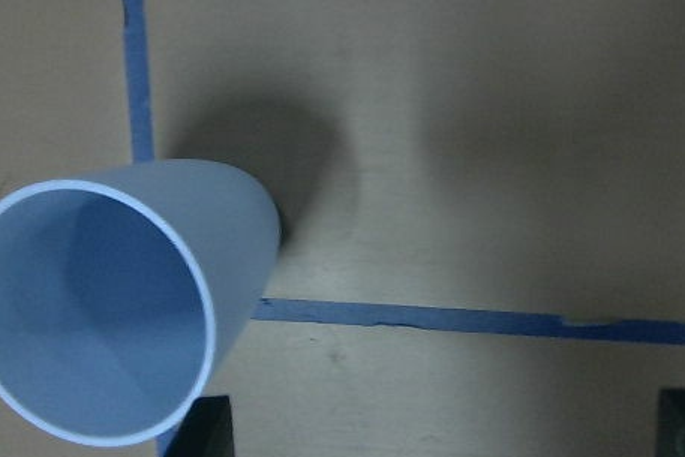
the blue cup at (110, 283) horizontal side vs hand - Left
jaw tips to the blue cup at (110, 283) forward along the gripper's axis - 10 cm
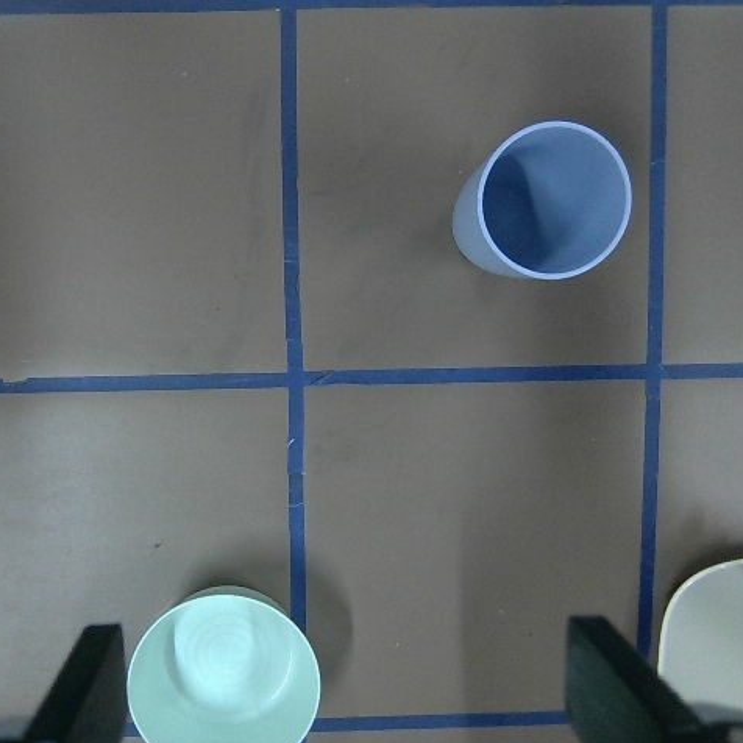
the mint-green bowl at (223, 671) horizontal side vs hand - Left
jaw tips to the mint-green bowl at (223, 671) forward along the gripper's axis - 31 cm
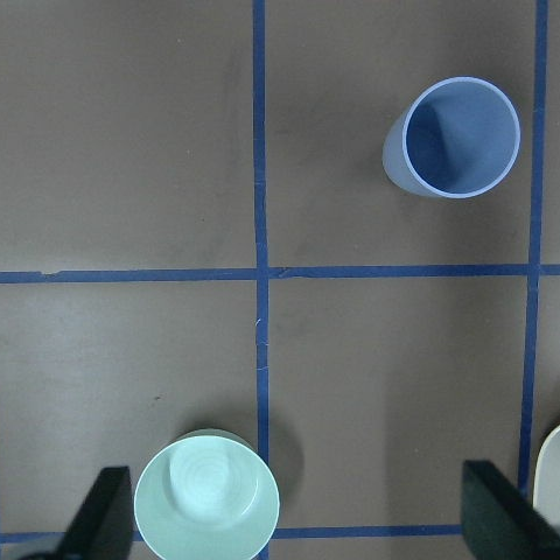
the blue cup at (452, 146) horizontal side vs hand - Right
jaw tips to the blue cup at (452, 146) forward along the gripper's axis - 30 cm
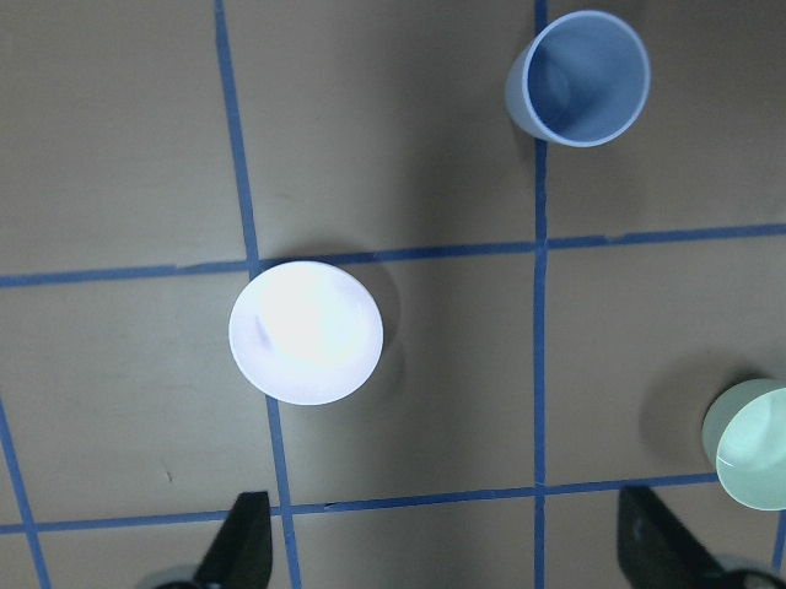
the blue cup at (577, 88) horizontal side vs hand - Right
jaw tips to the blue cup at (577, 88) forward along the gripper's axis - 29 cm
